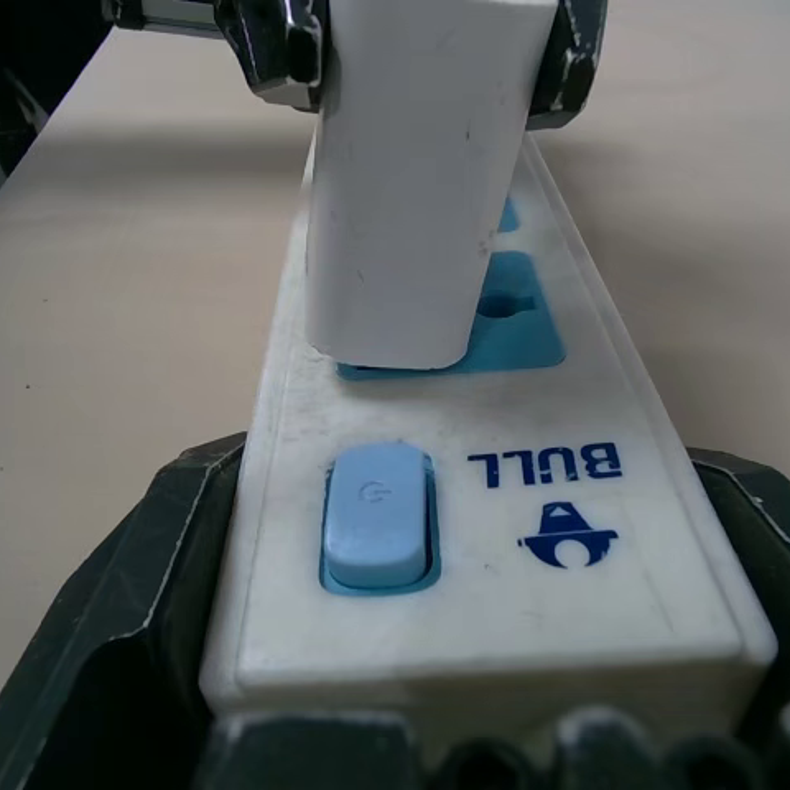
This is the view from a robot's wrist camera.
[request] For a two-finger grasp, how wide is the blue switch? Roughly is fine.
[reply] 0.01 m
